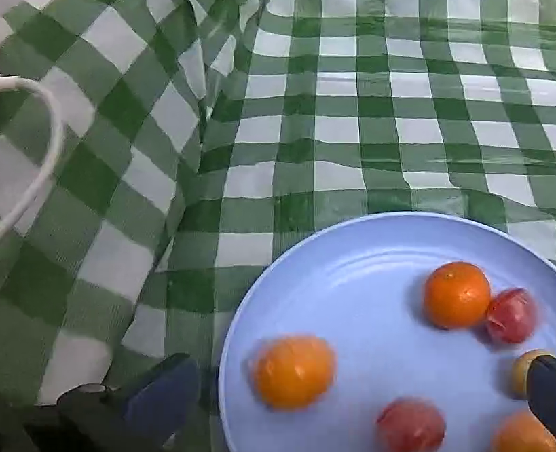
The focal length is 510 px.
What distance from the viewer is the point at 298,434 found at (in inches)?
8.71

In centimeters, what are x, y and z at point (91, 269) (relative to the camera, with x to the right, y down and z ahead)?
(-8.0, 1.8, 20.6)

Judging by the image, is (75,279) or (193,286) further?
(193,286)

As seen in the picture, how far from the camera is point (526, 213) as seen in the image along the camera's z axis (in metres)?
0.303

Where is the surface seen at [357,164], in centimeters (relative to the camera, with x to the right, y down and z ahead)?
(5.4, -4.3, 34.5)

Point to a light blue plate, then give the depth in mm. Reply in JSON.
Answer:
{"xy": [355, 252], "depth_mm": 280}

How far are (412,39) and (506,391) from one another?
341 millimetres

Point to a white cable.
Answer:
(9, 218)

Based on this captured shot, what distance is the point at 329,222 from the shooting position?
1.006 feet

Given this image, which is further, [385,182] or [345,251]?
[385,182]

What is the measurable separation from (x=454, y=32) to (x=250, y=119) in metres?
0.222

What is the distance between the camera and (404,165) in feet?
1.121

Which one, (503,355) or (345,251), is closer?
(503,355)

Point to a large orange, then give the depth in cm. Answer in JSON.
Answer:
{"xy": [294, 372], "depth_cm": 21.7}

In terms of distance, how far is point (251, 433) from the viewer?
0.704 ft

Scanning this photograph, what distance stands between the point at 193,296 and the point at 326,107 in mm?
191

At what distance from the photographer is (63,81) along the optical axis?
224 mm

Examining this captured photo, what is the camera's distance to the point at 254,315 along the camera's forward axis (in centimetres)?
25.1

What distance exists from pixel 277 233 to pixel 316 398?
0.113 m

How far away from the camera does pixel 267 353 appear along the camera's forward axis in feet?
0.746
